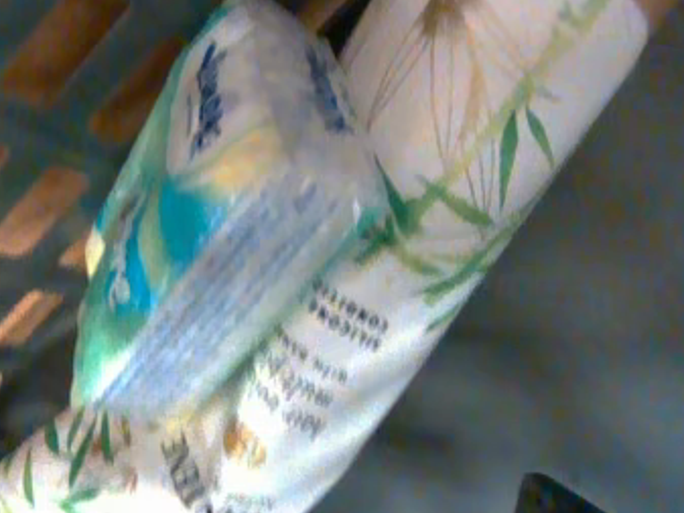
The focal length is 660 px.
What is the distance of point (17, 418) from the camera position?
6.93 inches

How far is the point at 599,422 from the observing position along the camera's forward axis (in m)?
0.151

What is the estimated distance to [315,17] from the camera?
147 millimetres

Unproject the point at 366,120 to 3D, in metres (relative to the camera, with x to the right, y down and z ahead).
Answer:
(0.004, -0.025, 0.124)

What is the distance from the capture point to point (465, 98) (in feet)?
0.387

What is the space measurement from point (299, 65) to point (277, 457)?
0.249 feet

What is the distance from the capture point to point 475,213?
12.3cm

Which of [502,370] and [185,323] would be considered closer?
[185,323]

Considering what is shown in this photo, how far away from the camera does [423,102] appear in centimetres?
12.0

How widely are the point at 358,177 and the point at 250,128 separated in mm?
19

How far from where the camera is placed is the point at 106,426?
0.453ft

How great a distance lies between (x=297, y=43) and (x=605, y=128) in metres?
0.071

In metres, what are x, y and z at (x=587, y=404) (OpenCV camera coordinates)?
(0.054, 0.033, 0.152)

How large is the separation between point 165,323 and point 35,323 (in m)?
0.069

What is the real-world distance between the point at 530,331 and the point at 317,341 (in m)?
0.056

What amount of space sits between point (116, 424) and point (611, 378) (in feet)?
0.356

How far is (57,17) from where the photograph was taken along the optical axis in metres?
0.107

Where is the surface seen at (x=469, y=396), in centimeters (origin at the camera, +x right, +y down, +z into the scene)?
(3.0, 3.3, 15.9)

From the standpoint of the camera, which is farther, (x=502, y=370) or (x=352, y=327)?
(x=502, y=370)

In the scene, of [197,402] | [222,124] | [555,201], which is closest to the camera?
[222,124]

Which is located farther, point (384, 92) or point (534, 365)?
point (534, 365)

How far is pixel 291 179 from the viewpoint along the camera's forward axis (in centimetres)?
10.3

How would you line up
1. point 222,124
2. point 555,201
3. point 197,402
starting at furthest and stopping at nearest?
point 555,201 → point 197,402 → point 222,124
